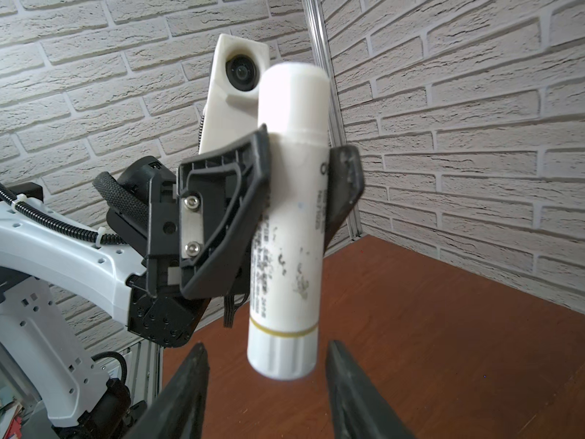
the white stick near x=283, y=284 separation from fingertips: 0.035 m
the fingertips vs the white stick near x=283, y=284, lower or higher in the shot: lower
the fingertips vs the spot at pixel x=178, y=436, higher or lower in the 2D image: higher
